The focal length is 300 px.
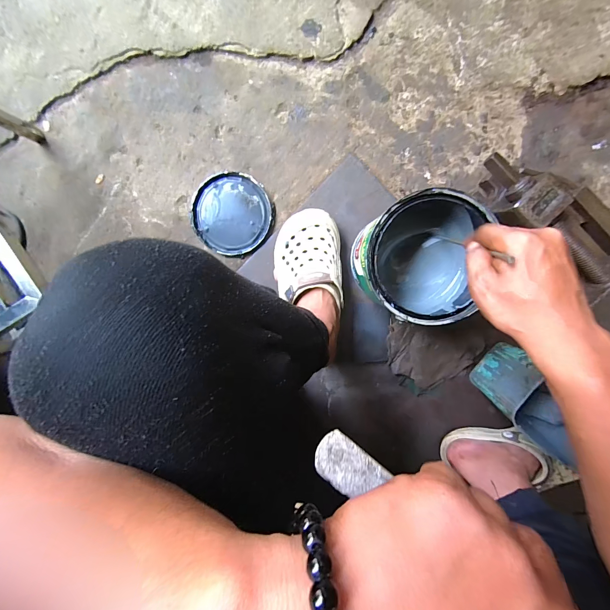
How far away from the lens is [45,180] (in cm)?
58.7

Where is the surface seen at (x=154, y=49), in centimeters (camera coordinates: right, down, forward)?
(-27.1, -46.2, 54.8)

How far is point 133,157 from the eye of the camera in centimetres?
57.3

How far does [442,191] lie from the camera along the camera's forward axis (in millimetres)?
363

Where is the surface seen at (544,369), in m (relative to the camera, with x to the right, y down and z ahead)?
(0.189, 0.051, 0.239)

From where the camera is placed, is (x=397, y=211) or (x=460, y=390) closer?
(x=397, y=211)

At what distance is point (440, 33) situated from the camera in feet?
1.781

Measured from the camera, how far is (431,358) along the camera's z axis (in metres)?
0.579

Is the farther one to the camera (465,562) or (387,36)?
(387,36)

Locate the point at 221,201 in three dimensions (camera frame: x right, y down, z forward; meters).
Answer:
(-0.159, -0.197, 0.576)

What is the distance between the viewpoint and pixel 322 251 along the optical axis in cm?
52.2

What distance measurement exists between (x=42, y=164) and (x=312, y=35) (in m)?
0.562

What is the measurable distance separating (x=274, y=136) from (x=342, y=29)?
0.216 meters

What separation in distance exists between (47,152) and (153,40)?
0.945ft

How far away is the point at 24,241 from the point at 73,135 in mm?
229

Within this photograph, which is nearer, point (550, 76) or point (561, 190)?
point (561, 190)

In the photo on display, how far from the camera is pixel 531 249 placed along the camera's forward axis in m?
0.237

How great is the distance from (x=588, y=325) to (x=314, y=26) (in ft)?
2.051

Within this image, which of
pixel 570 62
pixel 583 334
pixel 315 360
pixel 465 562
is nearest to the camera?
pixel 465 562

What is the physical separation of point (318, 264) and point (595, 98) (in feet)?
1.975

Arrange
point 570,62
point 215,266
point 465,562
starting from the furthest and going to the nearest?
point 570,62 > point 215,266 > point 465,562

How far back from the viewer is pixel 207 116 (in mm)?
564

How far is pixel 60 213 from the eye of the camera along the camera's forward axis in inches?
23.47
